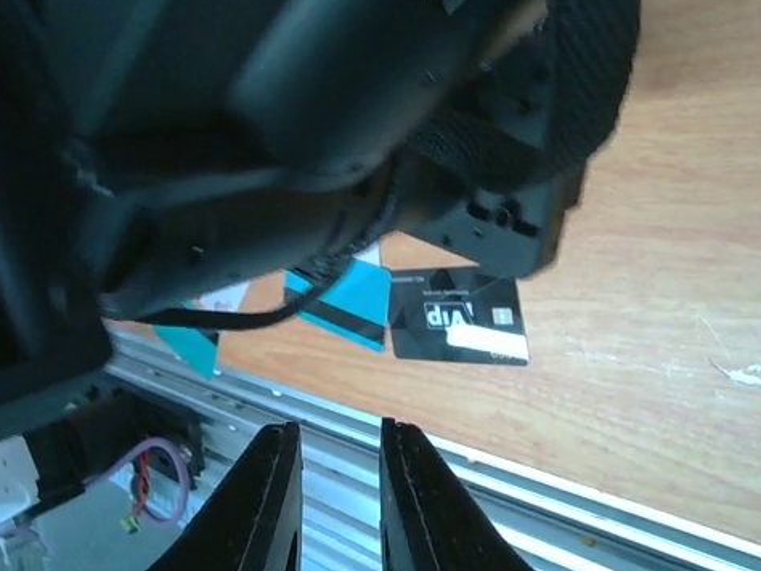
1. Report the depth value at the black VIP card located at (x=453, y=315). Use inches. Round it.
14 inches
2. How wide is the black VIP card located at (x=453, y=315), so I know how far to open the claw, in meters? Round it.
0.05 meters
